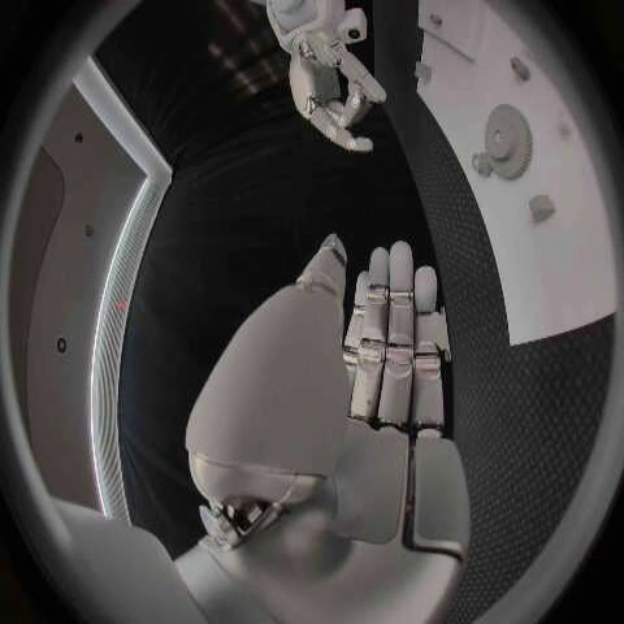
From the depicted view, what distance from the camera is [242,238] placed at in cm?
74.9

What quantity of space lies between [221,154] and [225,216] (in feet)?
2.148

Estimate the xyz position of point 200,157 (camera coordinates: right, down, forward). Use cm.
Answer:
(-99.2, -107.5, 112.4)

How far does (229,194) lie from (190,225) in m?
0.299

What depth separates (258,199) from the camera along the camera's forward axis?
79.4 cm

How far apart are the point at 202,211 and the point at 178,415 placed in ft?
3.021

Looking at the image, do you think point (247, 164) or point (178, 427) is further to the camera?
point (247, 164)

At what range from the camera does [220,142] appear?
3.628 feet

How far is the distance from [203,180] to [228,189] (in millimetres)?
365

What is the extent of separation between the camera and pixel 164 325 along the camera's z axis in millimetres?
710

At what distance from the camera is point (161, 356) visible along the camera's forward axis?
0.660m

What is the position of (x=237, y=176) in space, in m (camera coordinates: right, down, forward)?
(-0.476, -0.670, 0.906)

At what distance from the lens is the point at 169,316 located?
71.9cm

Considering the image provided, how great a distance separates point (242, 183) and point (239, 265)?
47.0 cm

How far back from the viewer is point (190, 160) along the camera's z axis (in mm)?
1148

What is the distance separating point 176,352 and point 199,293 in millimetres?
252

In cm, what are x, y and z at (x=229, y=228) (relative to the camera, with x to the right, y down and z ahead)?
(-42.9, -33.9, 79.3)

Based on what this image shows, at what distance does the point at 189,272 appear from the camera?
0.773 metres

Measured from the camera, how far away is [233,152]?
39.78 inches

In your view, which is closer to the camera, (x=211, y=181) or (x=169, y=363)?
(x=169, y=363)

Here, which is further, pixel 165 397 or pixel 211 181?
pixel 211 181
